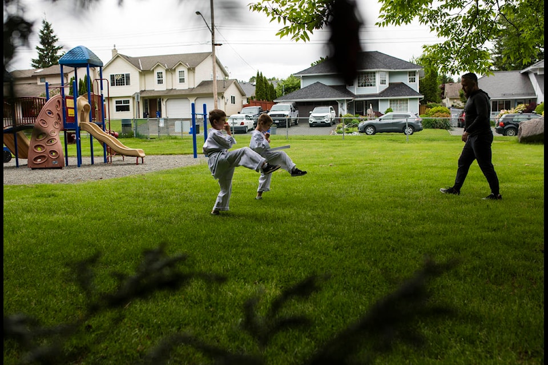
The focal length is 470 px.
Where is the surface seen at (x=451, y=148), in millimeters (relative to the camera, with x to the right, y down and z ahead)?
(6085, -1166, 16125)

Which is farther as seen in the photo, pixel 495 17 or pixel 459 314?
pixel 495 17

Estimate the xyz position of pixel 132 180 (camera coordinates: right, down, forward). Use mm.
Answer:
(-2706, -38, 8961)

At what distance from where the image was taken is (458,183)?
6.95 meters

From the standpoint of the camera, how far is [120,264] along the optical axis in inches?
133

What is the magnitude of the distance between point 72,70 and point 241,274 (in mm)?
2267

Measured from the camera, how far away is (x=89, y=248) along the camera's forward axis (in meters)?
4.02

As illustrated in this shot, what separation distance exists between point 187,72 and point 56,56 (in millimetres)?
312

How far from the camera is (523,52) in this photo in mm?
3367

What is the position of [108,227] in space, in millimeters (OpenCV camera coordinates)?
(-1720, 465, 4871)

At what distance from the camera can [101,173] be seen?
10.9 meters

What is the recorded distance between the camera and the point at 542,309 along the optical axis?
2637mm

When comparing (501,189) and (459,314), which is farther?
(501,189)

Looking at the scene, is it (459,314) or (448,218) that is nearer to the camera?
(459,314)

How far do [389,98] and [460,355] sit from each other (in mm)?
1261

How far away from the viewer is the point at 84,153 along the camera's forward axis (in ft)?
56.2

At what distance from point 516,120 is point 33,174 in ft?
69.2

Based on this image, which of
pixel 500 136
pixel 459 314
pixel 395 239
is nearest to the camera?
pixel 459 314

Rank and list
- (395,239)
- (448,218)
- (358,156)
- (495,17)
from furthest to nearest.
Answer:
(358,156)
(448,218)
(395,239)
(495,17)

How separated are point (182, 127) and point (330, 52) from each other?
74.5 ft

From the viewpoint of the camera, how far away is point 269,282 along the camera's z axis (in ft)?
10.3

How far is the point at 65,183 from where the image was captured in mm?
9086

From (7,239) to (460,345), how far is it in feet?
13.1
